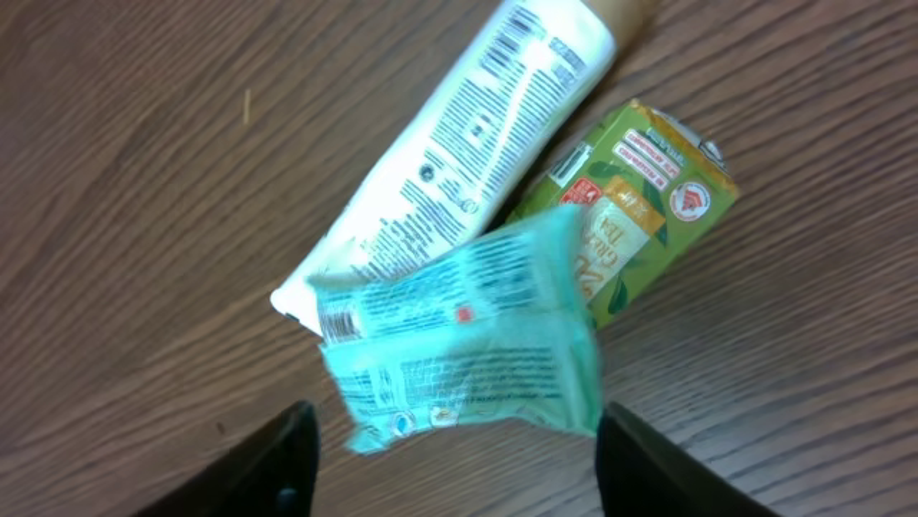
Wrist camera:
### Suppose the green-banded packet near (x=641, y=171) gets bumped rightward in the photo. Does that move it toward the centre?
no

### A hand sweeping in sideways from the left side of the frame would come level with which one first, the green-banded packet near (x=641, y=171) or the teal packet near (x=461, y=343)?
the teal packet

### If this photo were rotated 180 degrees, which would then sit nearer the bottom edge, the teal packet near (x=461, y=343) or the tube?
the tube

